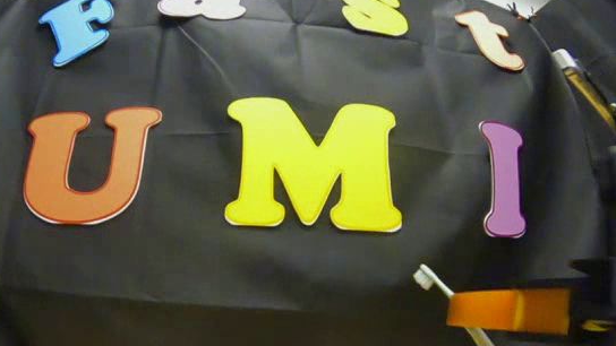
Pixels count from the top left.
From the viewpoint, the point at <407, 139> is farther than the point at <228, 306> by approximately 19.6 centimetres.
From the viewpoint, the point at <266, 44> is farther than the point at <240, 212> by approximately 16.6 centimetres.
From the viewpoint, the point at <383, 35> is farther than the point at <309, 260> by approximately 26.2 centimetres.
From the look of it, the point at <130, 111> is 69.2 centimetres from the camera.
The straight-line distance between the point at <383, 35> and the point at <309, 260> is 69.4 centimetres.
Measured in 3D, the distance from the point at <240, 212> to the point at <266, 44> is 46.4 centimetres.
